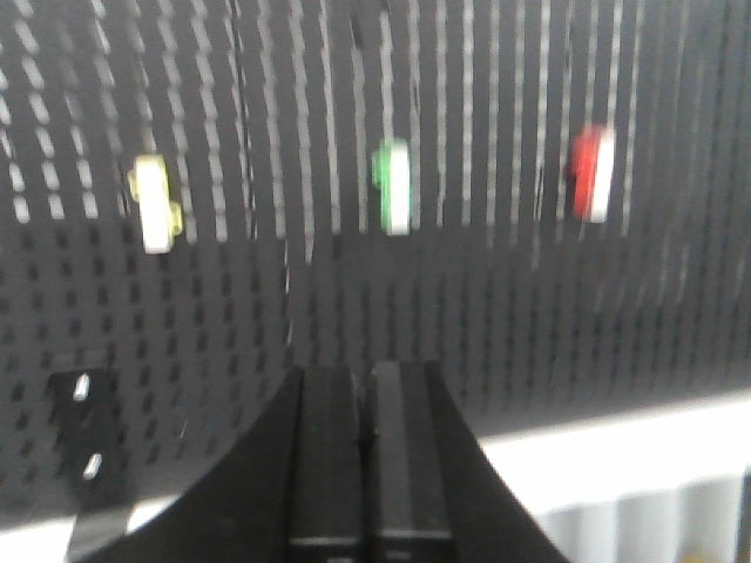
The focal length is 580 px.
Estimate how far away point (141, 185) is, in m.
0.289
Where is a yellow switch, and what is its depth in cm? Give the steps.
Location: (155, 202)
Opposite edges: (144, 154), (168, 252)
Span in the image = √((168 - 144)² + (252 - 154)²) = 101 px
Real span ≈ 5.1 cm
Distance = focal length × real span / span in the image = 580 × 5.1 / 101 = 29.3 cm
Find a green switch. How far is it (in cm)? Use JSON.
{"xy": [394, 184], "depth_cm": 31.3}
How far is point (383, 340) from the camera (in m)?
0.347
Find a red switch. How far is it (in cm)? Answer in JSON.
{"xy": [593, 174], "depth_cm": 34.4}
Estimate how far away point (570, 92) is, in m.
0.344
